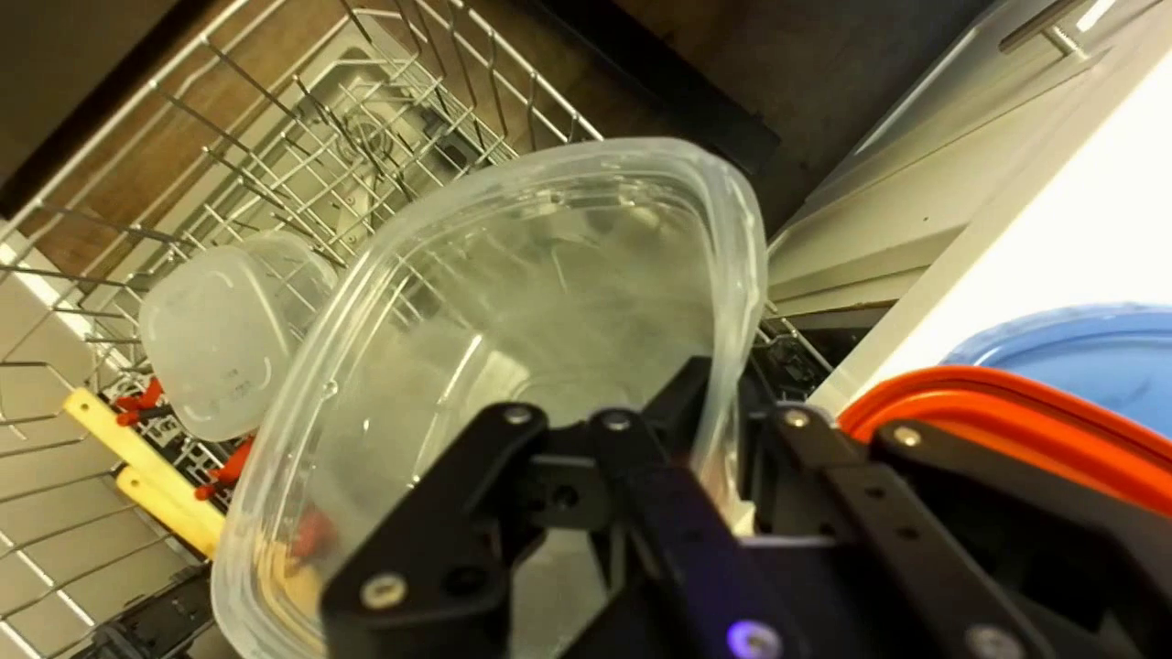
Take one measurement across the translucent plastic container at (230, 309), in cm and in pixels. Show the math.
Real size ≈ 16.6 cm
Edges: (176, 412), (270, 232)
Size in the image = √((270 - 176)² + (412 - 232)²) = 203 px
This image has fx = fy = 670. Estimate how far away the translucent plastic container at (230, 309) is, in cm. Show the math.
Depth = focal length · real size / size in the image = 670 · 16.6 / 203 = 54.8 cm
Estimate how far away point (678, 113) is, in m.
1.186
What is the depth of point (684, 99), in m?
1.186
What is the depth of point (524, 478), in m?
0.113
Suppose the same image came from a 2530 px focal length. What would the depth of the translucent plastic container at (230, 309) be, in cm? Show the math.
Depth = focal length · real size / size in the image = 2530 · 16.6 / 203 = 206.9 cm
